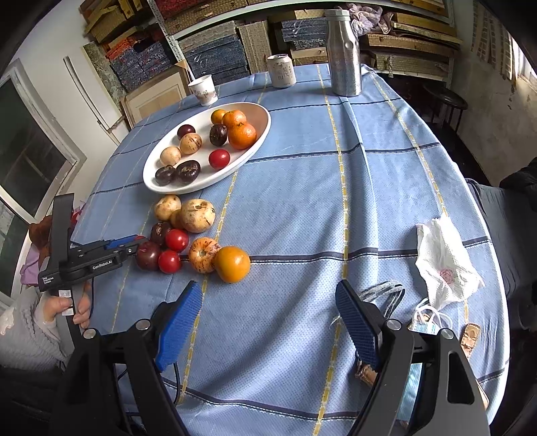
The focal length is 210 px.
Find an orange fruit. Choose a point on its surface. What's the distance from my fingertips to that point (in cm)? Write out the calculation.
Where the fingertips would meet: at (271, 285), depth ≈ 12.9 cm
Orange fruit: at (232, 261), depth ≈ 19.7 cm
Forward = object depth - fingertip depth = 19.7 - 12.9 = 6.8 cm
Right of the fingertips ≈ -3.8 cm
Down from the fingertips ≈ -0.5 cm
Distance = √(forward² + right² + down²) = √(6.8² + (-3.8)² + (-0.5)²) = 7.8 cm
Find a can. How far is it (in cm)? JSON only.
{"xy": [280, 67], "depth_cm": 39.1}
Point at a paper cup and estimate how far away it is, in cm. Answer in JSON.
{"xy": [202, 87], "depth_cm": 45.0}
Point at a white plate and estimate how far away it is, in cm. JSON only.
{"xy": [258, 115], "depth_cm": 34.3}
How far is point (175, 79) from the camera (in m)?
1.019
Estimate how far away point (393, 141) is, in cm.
26.7
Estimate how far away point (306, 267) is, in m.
0.208
